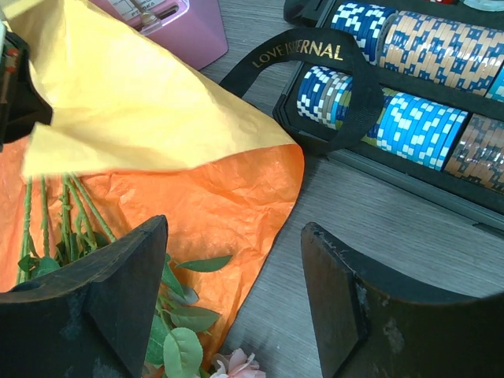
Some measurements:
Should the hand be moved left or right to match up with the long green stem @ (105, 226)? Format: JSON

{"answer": "left"}

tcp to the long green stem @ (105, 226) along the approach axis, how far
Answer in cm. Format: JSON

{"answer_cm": 11.2}

